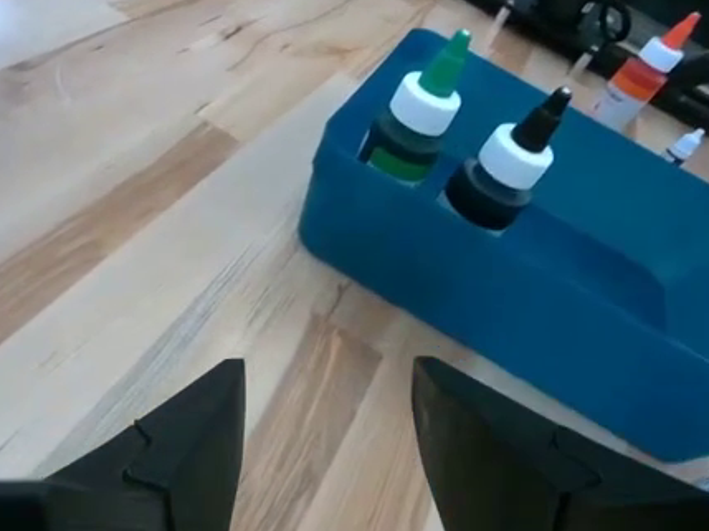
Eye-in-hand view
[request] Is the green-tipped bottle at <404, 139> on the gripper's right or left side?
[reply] The answer is right.
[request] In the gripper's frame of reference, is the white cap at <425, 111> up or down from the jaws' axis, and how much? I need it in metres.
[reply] The gripper should go 0.050 m up.
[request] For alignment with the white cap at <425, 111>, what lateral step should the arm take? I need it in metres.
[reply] 0.048 m right.
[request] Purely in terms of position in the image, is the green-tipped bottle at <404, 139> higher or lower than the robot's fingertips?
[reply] The green-tipped bottle at <404, 139> is higher in the image.
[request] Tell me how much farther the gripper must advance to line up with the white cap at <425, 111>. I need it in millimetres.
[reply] Estimated 139 mm.
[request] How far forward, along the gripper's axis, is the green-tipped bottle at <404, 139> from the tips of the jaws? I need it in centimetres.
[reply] It's 14.2 cm.
